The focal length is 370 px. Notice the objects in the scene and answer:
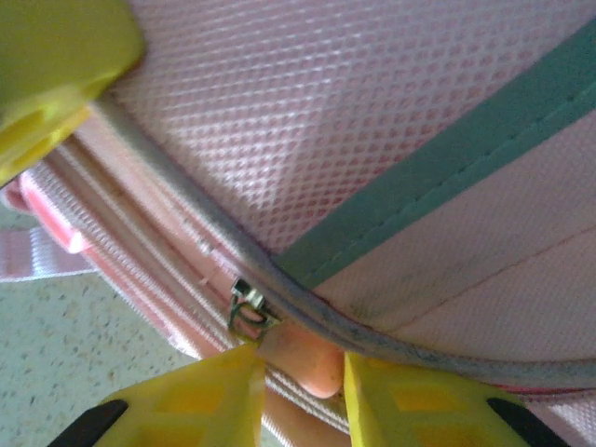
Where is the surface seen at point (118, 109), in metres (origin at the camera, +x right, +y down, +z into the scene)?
(-0.030, -0.020, 0.061)

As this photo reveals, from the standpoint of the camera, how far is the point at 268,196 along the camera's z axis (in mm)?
61

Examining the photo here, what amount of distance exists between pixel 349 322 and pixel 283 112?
3.9 centimetres

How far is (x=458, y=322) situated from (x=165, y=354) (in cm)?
14.3

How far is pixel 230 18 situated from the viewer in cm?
6.1

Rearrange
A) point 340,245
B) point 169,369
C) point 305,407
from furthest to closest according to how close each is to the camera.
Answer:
1. point 169,369
2. point 305,407
3. point 340,245

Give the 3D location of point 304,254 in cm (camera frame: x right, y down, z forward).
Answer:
(0.1, 0.5, 6.3)

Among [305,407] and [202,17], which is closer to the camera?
[202,17]

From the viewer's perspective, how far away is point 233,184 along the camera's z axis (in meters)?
0.062

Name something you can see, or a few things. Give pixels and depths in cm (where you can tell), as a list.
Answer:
- pink strap [33, 257]: 17.9 cm
- metal slider [247, 312]

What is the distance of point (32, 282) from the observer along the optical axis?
0.185 m

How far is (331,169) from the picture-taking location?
5.9 cm

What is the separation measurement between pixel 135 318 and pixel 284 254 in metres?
0.137

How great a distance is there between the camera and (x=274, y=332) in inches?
3.09

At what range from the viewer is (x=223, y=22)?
6.1cm

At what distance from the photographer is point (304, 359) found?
0.256ft

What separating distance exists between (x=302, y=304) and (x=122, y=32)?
0.185 feet

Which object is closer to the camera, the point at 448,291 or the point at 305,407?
the point at 448,291
